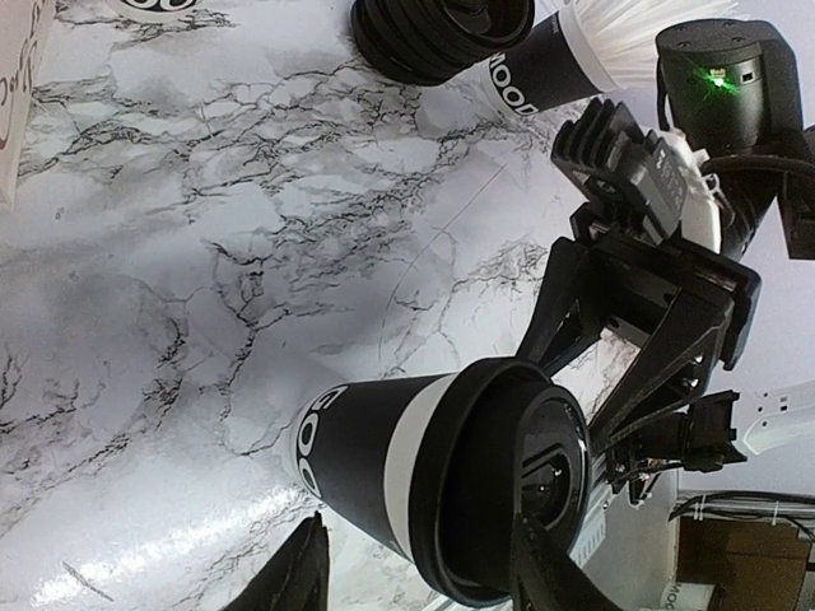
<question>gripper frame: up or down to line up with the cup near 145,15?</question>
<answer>up</answer>
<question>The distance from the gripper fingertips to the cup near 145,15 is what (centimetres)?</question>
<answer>26.4 cm</answer>
